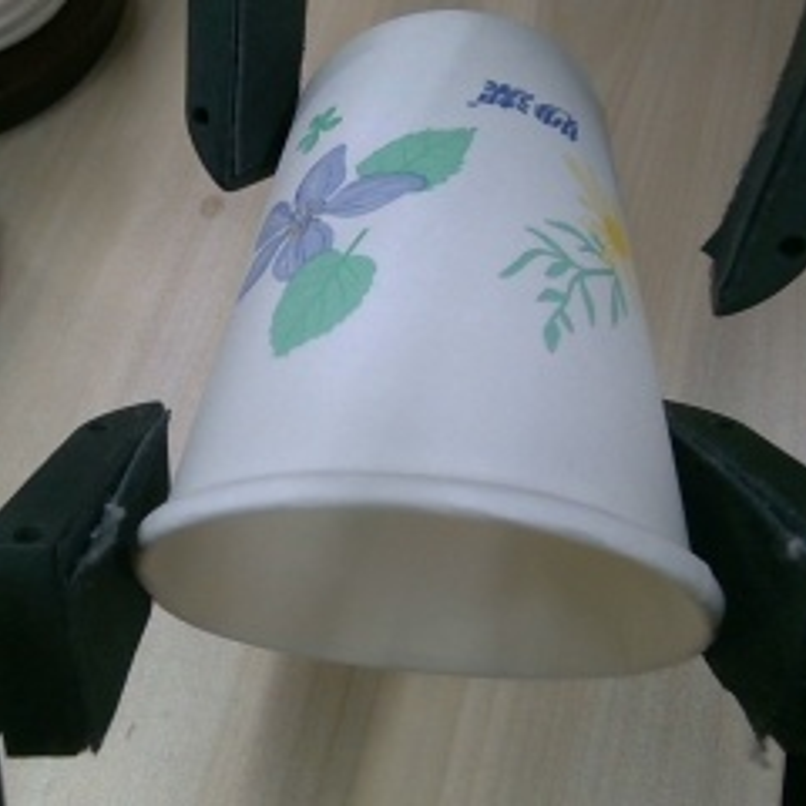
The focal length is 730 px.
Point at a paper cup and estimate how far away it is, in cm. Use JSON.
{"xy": [418, 518], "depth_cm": 5.4}
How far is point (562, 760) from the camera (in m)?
0.141
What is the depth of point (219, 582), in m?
0.071
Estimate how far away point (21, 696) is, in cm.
6.7
